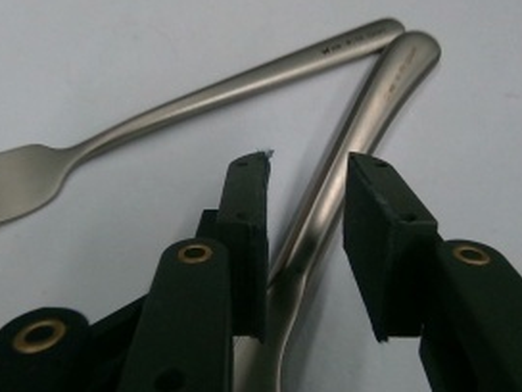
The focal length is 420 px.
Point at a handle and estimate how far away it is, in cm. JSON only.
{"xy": [367, 39], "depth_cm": 16.0}
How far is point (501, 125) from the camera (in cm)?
15.0
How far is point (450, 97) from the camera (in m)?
0.154
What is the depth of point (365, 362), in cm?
11.2
